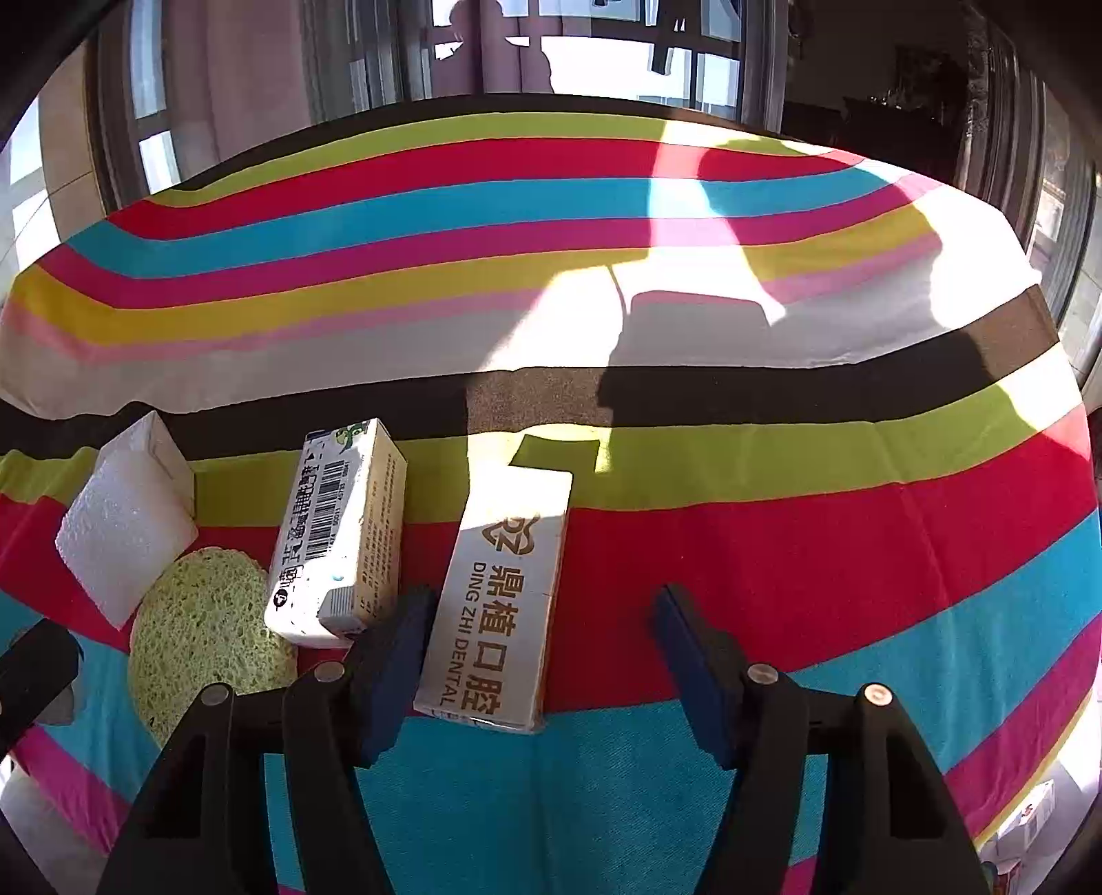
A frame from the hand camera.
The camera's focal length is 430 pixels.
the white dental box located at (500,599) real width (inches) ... 1.2
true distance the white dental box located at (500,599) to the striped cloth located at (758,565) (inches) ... 3.4
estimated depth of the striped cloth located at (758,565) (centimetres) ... 12.9
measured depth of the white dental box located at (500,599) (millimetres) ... 107
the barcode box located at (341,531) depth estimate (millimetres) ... 113
